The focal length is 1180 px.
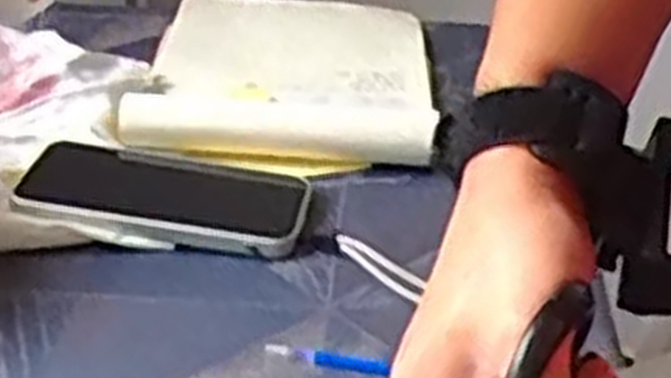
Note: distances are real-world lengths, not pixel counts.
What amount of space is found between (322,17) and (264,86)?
0.134 metres

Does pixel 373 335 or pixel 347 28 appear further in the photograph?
pixel 347 28

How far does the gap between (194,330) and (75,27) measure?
1.264 feet

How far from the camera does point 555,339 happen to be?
1.115 feet

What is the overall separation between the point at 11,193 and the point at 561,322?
388 mm

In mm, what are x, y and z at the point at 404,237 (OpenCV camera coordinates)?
(37, 26, 630)

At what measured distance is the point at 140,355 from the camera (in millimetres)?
540

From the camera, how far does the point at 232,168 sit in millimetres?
687

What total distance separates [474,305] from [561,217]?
0.130ft

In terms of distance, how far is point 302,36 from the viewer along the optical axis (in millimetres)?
861

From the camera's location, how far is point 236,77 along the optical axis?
2.572 ft

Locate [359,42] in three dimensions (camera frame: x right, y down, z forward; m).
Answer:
(0.018, -0.106, 0.848)

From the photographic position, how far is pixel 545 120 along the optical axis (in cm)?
38.0

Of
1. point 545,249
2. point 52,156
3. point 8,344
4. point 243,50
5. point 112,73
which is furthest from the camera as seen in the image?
point 243,50

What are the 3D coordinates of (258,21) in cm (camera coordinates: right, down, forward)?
(-5.7, -12.5, 87.8)

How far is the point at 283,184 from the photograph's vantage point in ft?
2.204

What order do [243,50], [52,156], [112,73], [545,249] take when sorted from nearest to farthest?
[545,249]
[52,156]
[112,73]
[243,50]

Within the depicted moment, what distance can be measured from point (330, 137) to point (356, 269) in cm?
13.1

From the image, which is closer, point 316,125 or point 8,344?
point 8,344

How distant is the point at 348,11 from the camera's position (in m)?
0.903

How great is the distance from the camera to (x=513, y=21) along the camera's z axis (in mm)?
402

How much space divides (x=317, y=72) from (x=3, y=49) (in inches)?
7.98

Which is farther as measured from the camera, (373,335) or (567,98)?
(373,335)
